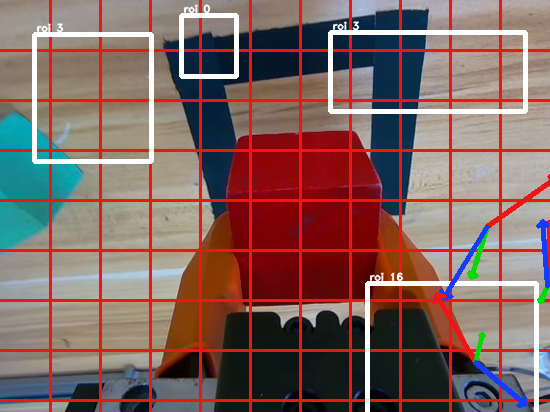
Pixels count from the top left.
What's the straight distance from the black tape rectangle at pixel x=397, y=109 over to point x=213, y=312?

12.2 centimetres

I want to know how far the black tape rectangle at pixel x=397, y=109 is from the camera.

16.9 centimetres

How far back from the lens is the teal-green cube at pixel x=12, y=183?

15.4 centimetres

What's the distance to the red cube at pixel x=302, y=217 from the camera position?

10.4 centimetres

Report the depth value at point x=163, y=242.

22.1 centimetres

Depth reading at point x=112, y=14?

14.5 centimetres

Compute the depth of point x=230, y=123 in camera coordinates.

17.4 centimetres

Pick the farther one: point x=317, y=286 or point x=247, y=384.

Point x=317, y=286

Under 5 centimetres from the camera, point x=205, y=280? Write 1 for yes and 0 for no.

0

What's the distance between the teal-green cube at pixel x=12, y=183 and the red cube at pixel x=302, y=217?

12.4 centimetres

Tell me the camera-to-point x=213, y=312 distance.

9.5 centimetres

